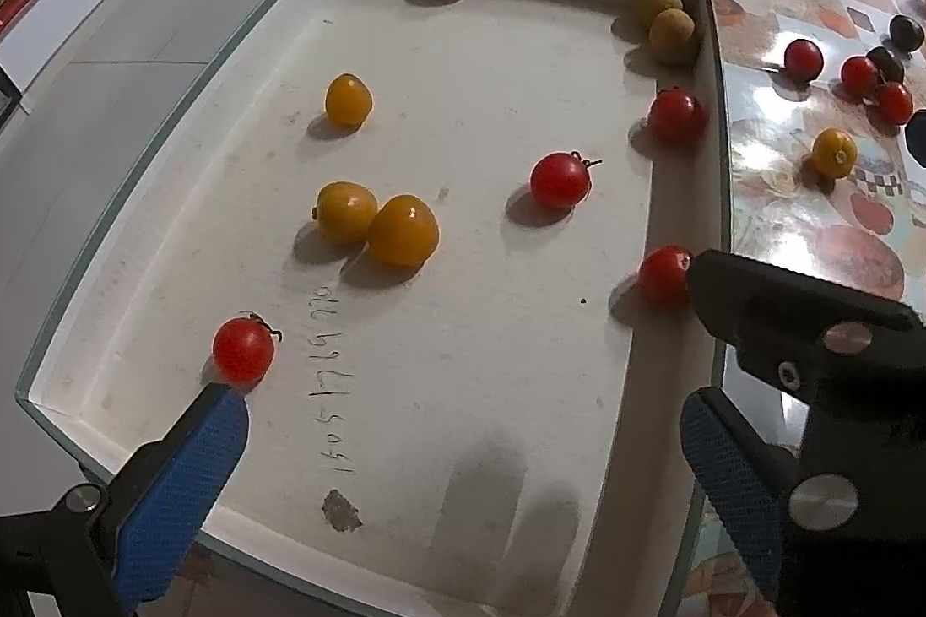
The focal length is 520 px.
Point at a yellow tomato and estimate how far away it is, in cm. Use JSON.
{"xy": [402, 238], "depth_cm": 16.1}
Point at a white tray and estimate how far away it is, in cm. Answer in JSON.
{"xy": [500, 414], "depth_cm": 14.7}
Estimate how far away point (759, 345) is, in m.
0.073
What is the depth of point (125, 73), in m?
1.143
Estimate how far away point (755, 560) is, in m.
0.062
